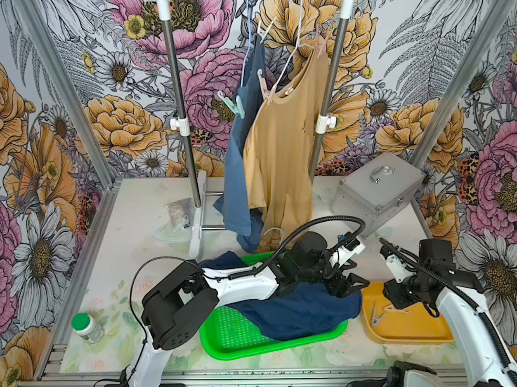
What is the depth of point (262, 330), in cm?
84.8
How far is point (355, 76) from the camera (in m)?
0.958
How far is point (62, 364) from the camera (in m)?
0.814
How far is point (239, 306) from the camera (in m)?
0.878
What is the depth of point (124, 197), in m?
1.206
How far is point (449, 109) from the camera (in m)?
1.018
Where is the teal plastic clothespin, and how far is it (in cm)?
(237, 108), 63.0 cm
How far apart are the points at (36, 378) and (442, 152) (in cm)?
140.1
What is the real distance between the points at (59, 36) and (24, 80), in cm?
16.7
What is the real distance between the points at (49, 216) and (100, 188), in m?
0.346
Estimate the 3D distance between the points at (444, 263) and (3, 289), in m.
0.980
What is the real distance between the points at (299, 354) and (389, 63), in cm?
86.9
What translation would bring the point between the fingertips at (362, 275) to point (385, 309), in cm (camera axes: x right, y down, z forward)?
10.2, 11.9, 9.9
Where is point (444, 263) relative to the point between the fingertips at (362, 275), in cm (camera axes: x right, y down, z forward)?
11.3, -5.6, -14.8
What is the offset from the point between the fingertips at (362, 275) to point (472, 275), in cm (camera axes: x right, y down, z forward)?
12.1, -4.5, -21.5
